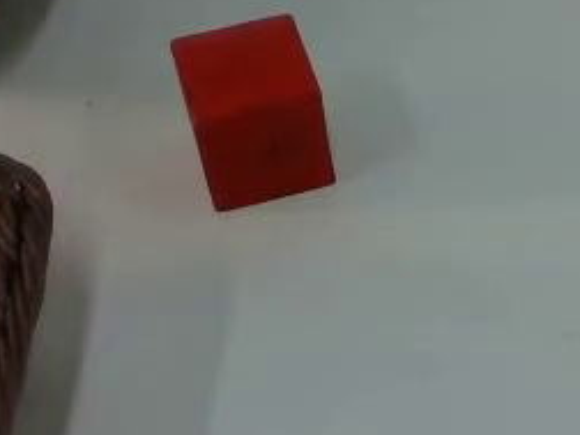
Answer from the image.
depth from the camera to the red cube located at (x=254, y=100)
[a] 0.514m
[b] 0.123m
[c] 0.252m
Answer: [a] 0.514m
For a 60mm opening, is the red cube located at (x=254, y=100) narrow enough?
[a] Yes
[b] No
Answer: [a] Yes
